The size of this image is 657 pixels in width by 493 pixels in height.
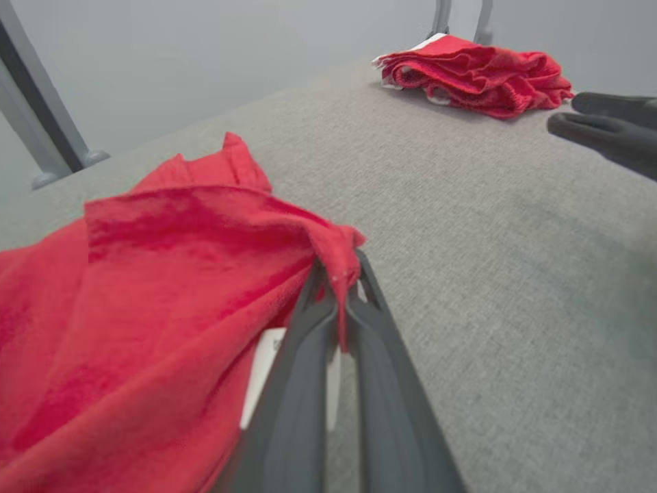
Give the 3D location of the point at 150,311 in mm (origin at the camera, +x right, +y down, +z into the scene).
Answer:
(-76, 28, 148)

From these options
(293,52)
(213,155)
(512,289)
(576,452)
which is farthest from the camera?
(293,52)

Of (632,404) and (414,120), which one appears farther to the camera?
(414,120)

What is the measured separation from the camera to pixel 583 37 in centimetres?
67.2

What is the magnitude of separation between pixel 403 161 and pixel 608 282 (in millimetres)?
154

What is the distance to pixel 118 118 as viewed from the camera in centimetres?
54.8

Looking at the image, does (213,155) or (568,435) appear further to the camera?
(213,155)

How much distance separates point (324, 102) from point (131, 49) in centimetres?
37.6

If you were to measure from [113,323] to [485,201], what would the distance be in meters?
0.223

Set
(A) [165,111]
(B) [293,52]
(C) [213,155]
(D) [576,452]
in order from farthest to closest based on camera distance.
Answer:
(B) [293,52] > (A) [165,111] > (C) [213,155] > (D) [576,452]

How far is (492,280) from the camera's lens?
182mm

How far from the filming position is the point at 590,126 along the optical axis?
135mm

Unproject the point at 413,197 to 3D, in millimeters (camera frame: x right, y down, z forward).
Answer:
(58, -34, 225)

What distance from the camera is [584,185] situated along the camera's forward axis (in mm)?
243

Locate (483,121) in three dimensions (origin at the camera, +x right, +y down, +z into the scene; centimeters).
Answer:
(14.6, -11.8, 30.1)

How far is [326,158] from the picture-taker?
256 mm

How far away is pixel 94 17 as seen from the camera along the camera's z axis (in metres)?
0.454

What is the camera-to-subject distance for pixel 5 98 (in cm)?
43.8

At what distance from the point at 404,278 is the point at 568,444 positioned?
0.328 feet

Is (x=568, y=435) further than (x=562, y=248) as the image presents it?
No

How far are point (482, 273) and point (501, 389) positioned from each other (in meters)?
0.064

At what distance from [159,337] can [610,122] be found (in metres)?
0.207

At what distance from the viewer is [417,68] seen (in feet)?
1.019
